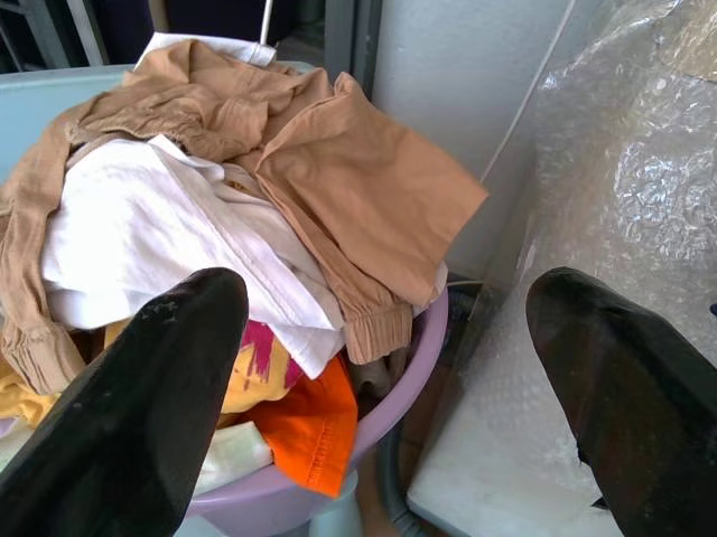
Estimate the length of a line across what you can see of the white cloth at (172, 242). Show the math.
Real size: about 14.3 cm
Opposite edges: (50, 217), (320, 274)
Apparent size = sqrt((320 - 50)^2 + (274 - 217)^2) = 276 px
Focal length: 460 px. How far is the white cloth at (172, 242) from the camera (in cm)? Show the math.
Distance from the camera = focal length * real size / apparent size = 460 * 14.3 / 276 = 23.8 cm
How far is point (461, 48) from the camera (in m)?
0.772
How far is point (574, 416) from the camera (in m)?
0.087
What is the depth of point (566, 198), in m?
0.279
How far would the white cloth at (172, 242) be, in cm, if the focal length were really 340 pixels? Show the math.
Distance from the camera = focal length * real size / apparent size = 340 * 14.3 / 276 = 17.6 cm
